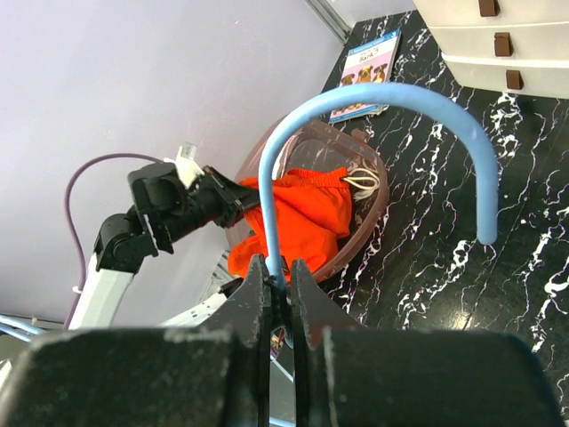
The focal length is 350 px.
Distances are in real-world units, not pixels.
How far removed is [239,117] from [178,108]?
16.4cm

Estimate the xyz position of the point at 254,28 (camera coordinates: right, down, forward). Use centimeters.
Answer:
(-8.4, -47.4, 87.1)

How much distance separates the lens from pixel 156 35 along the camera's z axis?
749 millimetres

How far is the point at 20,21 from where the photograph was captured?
61.9 centimetres

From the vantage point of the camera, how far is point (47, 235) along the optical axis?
2.421 ft

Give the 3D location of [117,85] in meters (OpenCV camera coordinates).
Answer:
(-0.362, -0.279, 0.734)

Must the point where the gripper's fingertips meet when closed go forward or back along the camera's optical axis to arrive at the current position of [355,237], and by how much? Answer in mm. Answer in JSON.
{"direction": "forward", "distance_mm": 449}

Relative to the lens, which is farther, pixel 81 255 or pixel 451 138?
pixel 81 255

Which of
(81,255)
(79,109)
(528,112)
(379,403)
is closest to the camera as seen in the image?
(379,403)

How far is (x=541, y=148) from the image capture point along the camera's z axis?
0.525 m

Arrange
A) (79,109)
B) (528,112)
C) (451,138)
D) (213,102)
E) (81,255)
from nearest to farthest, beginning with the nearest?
(528,112) → (451,138) → (79,109) → (81,255) → (213,102)

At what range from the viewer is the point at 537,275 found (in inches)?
18.53

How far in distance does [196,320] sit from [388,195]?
408 mm

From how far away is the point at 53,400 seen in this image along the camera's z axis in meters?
0.030

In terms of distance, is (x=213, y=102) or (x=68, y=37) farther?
(x=213, y=102)

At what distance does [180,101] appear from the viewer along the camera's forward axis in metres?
0.818

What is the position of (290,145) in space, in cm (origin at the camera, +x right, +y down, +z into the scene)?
(0.6, -18.3, 89.1)

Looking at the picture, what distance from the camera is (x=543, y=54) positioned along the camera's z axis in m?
0.478

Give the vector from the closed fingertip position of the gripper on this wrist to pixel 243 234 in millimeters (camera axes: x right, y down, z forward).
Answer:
(-106, 22, 689)

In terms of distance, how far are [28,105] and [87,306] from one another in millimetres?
430

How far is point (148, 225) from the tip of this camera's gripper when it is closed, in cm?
40.0

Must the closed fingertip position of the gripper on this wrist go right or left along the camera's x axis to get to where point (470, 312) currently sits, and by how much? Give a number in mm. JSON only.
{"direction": "right", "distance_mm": 272}

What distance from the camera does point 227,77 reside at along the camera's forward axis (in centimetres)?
86.8

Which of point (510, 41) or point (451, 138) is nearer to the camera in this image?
point (510, 41)

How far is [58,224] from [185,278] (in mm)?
341

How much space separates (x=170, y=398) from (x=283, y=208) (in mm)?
620

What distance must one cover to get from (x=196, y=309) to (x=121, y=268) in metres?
0.192
